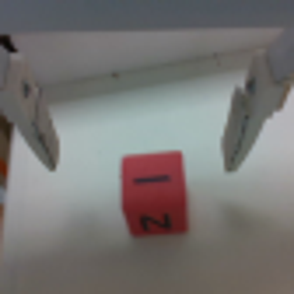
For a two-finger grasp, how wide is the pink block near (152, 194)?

Somewhere near 0.030 m.

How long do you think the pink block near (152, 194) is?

It's 0.043 m long.

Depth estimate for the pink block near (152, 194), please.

0.188 m, roughly.

